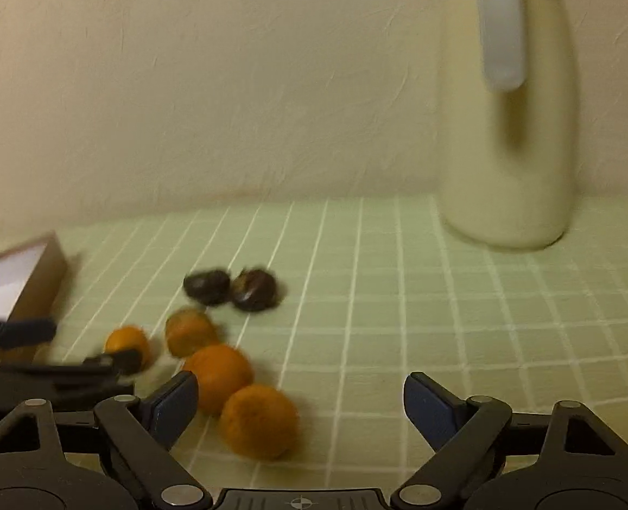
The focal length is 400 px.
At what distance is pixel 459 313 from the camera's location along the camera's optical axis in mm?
273

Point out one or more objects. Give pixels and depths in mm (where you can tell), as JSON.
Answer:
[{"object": "tall cream thermos jug", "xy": [507, 123], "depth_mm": 269}, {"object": "brownish-orange fruit", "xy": [190, 331], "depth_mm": 258}, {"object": "open cardboard box", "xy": [30, 275]}]

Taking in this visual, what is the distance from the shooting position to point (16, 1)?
0.36m

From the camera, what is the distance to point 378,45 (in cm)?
38.0

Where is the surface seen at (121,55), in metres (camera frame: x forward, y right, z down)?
(0.409, -0.228, -0.245)

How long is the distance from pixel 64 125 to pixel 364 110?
15.67 inches

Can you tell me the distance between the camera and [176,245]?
41.2 centimetres

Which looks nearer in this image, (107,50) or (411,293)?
(411,293)

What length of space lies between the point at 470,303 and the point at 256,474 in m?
0.19

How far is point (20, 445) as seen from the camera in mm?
65

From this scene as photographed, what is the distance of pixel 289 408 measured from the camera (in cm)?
19.7

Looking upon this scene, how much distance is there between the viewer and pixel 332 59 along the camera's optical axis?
15.52 inches

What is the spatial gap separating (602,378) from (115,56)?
56.9 cm

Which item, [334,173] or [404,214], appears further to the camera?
[334,173]

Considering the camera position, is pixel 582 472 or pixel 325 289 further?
pixel 325 289

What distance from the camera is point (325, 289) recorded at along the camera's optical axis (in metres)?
0.32

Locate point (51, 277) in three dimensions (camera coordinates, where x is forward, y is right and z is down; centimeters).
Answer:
(36.5, -27.7, 2.0)

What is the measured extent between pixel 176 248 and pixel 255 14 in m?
0.27
